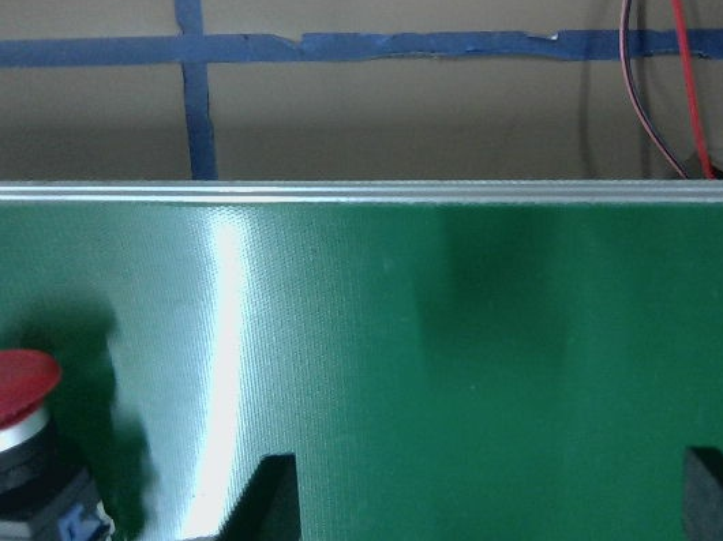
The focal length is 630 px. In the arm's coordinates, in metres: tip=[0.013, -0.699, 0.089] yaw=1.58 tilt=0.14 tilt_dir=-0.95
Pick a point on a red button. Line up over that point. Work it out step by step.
Red button: pixel (29, 371)
Spot straight below the gripper: (489, 423)
Gap right in the image ≈ -0.129 m
Gap up in the image ≈ 0.018 m
Image right, in the arm's axes = (cos(yaw), sin(yaw)) = (cos(1.58), sin(1.58)) = (-0.009, 1.000)
Image up, in the arm's axes = (-sin(yaw), cos(yaw)) = (-1.000, -0.009)
Move = gap right × image right + gap up × image up = -0.129 × (-0.009, 1.000) + 0.018 × (-1.000, -0.009) = (-0.017, -0.129) m
New position = tip + move = (0.013, -0.699) + (-0.017, -0.129) = (-0.004, -0.828) m
Length of the move = √((-0.017)² + (-0.129)²) = 0.130 m
Already lined up (within 0.02 m)? 0.130 ≥ 0.02, so no
